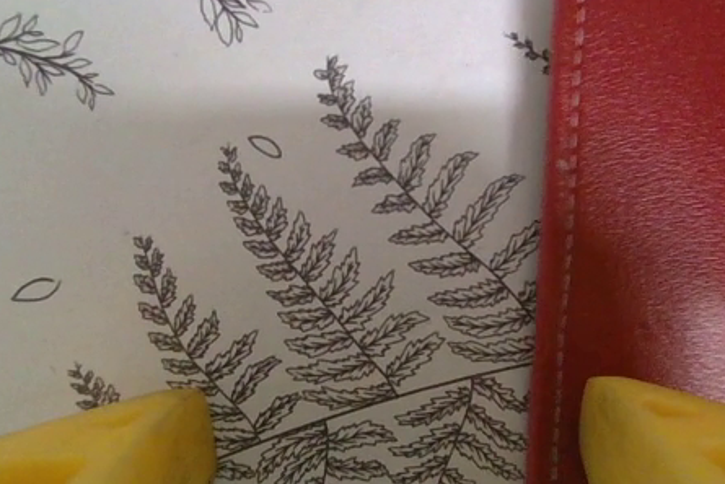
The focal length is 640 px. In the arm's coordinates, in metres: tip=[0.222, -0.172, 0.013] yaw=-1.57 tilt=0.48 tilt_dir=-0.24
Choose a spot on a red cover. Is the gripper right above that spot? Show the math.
Red cover: pixel (722, 219)
Going straight down, the gripper lands at: (395, 402)
Gap right in the picture ≈ 0.049 m
Gap up in the picture ≈ 0.027 m
Picture right, in the arm's axes = (cos(yaw), sin(yaw)) = (cos(-1.57), sin(-1.57)) = (0.001, -1.000)
Picture up, in the arm's axes = (-sin(yaw), cos(yaw)) = (1.000, 0.001)
Move = gap right · picture right + gap up · picture up = 0.049 · (0.001, -1.000) + 0.027 · (1.000, 0.001) = (0.027, -0.049) m
Target = tip + move = (0.222, -0.172) + (0.027, -0.049) = (0.249, -0.221) m
Length of the move = √(0.027² + (-0.049)²) = 0.056 m
Lined up (within 0.02 m)? 0.056 ≥ 0.02, so no
